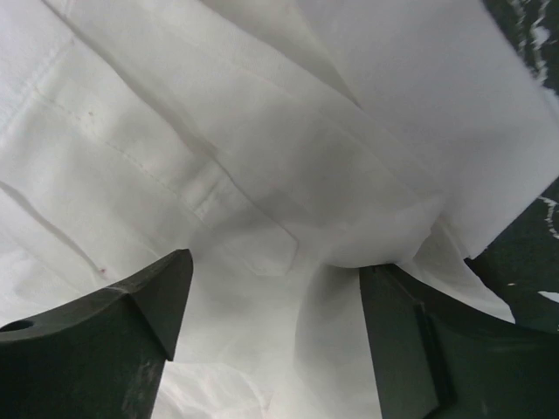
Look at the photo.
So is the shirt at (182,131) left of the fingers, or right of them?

left

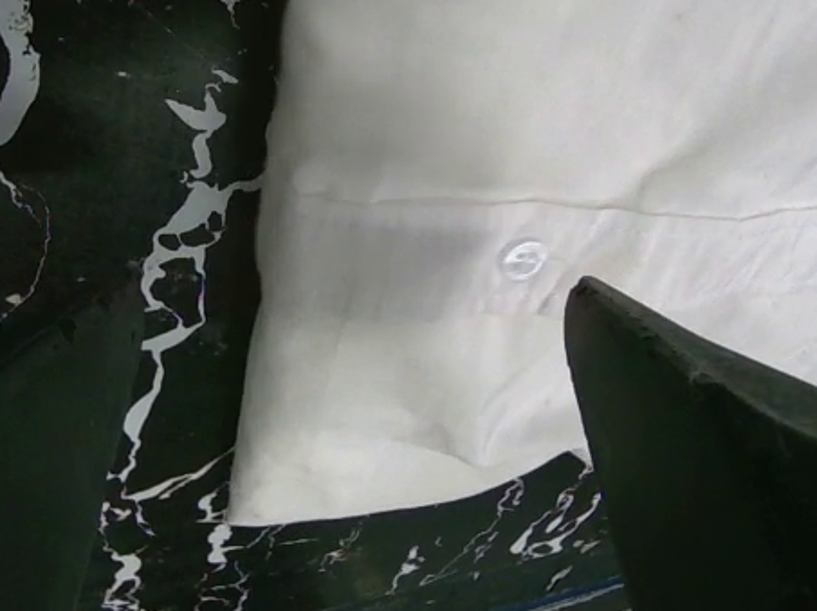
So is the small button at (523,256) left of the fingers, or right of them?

right

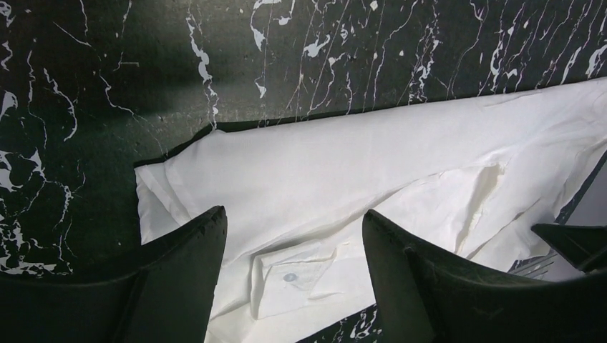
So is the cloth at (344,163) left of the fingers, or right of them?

right

